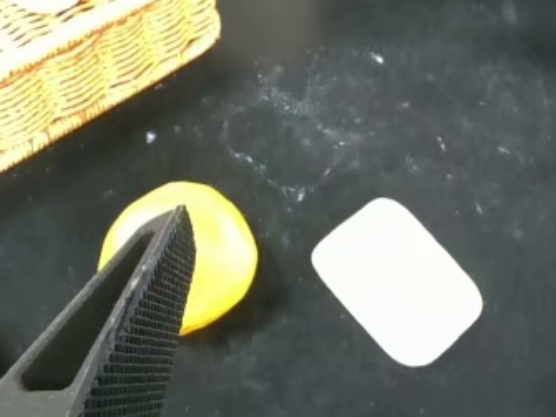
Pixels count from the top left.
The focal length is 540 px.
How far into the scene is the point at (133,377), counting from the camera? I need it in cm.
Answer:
9.2
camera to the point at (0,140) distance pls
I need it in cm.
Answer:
28.7
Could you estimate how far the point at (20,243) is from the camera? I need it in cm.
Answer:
28.8
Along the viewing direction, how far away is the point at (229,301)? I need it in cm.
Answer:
25.6
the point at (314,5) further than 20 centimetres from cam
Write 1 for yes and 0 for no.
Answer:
1
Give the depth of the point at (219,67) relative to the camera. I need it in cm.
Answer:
34.6
